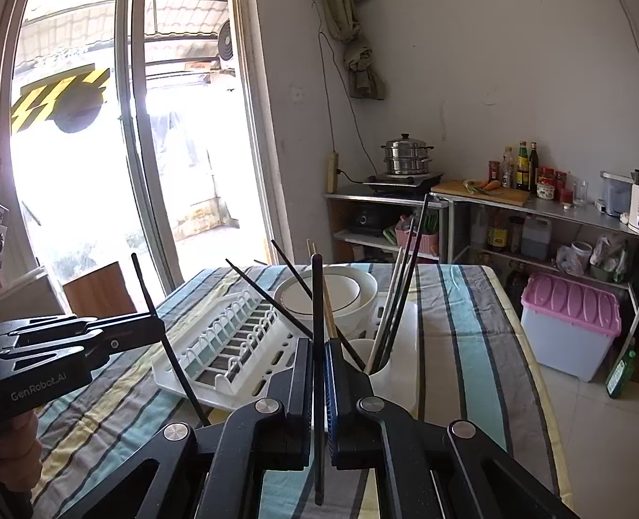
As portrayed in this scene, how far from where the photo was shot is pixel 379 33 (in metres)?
1.46

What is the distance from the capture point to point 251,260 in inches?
100.82

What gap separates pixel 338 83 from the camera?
1.56 metres

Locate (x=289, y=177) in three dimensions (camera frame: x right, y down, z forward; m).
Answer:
(-0.156, -0.435, 1.512)

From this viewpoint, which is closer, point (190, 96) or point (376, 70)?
point (376, 70)

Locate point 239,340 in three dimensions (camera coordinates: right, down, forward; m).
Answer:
(-0.131, 0.133, 0.458)

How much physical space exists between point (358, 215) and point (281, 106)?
77.0 cm

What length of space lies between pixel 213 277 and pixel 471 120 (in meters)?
1.54

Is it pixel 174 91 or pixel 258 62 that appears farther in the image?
pixel 174 91

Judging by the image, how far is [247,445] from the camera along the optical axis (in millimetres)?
60

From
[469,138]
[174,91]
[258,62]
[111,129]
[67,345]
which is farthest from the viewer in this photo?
[174,91]

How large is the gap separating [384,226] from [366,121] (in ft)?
2.46

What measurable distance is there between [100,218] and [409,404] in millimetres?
1348

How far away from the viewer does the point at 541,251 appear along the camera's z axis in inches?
46.19

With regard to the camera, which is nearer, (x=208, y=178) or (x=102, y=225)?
(x=102, y=225)

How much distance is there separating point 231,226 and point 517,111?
3.06 metres

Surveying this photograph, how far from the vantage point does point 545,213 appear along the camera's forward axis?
2.915ft

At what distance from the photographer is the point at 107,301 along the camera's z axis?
38.95 inches

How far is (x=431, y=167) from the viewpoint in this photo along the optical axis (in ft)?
5.34

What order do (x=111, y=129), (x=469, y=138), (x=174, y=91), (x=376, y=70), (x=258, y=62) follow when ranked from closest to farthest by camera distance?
(x=111, y=129), (x=258, y=62), (x=469, y=138), (x=376, y=70), (x=174, y=91)

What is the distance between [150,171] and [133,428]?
1128mm

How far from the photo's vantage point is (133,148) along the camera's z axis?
103.9 cm

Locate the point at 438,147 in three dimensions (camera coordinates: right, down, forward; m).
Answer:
(0.709, -0.669, 1.560)
